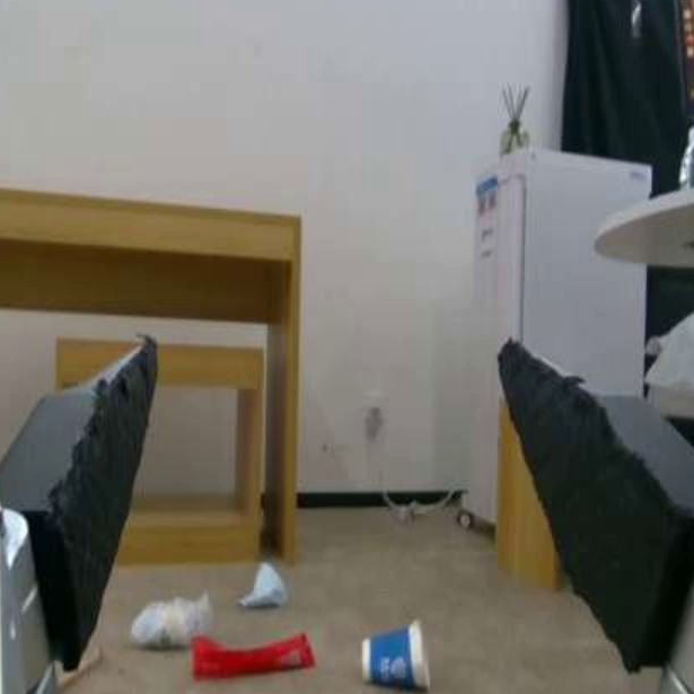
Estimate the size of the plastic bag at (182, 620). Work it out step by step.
Real size ≈ 15.9 cm
Opposite edges: (131, 630), (211, 616)
Apparent size = √((211 − 131)² + (630 − 616)²) = 81 px
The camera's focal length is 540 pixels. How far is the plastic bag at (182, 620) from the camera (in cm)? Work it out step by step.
Depth = focal length × real size / apparent size = 540 × 15.9 / 81 = 106.0 cm
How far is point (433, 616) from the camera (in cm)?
128.0
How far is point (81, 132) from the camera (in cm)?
205.1
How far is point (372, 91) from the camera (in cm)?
229.9
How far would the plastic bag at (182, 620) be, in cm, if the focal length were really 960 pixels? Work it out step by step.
Depth = focal length × real size / apparent size = 960 × 15.9 / 81 = 188.4 cm
